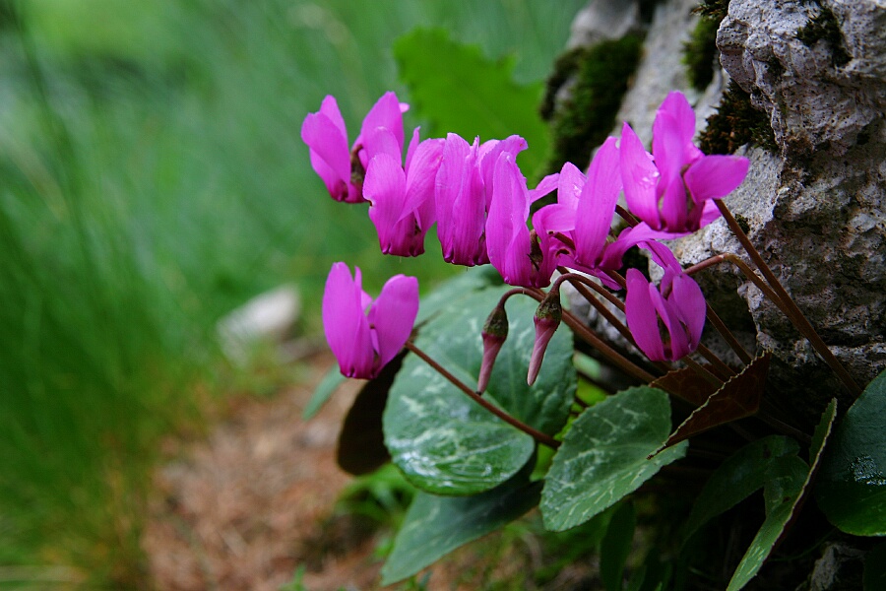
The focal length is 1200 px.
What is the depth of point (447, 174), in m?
0.243
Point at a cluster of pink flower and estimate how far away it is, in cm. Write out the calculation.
Pixel: (502, 218)
Endpoints: (337, 198), (715, 218)
Apparent size = √((715 − 337)² + (218 − 198)²) = 379 px
Real size ≈ 7.5 cm
Depth = focal length × real size ÷ apparent size = 1200 × 7.5 ÷ 379 = 23.7 cm
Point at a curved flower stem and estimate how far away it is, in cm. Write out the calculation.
Pixel: (790, 303)
Endpoints: (715, 201), (856, 396)
Apparent size = √((856 − 715)² + (396 − 201)²) = 241 px
Real size ≈ 5.0 cm
Depth = focal length × real size ÷ apparent size = 1200 × 5.0 ÷ 241 = 24.9 cm
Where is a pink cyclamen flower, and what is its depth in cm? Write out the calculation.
Pixel: (584, 214)
Endpoints: (572, 267), (607, 139)
Apparent size = √((607 − 572)² + (267 − 139)²) = 133 px
Real size ≈ 2.5 cm
Depth = focal length × real size ÷ apparent size = 1200 × 2.5 ÷ 133 = 22.6 cm
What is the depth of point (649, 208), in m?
0.221
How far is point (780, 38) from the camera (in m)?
0.243
